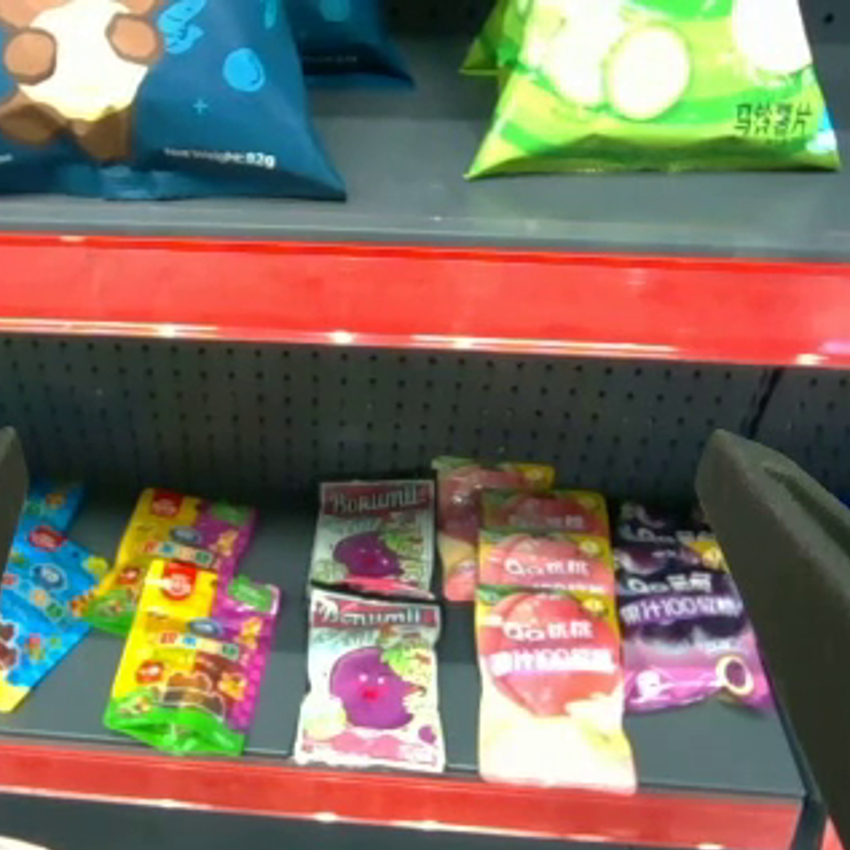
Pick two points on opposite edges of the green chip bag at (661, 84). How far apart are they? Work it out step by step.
Actual size ≈ 13.9 cm
Opposite edges: (502, 89), (816, 80)
Apparent size = sqrt((816 - 502)^2 + (89 - 80)^2) = 314 px
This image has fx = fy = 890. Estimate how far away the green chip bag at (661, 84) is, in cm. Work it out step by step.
Depth = focal length * actual size / apparent size = 890 * 13.9 / 314 = 39.4 cm
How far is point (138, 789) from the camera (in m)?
0.67
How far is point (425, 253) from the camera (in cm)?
36.2
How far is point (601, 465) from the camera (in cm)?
83.6
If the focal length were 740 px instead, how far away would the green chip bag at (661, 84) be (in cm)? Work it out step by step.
Depth = focal length * actual size / apparent size = 740 * 13.9 / 314 = 32.8 cm
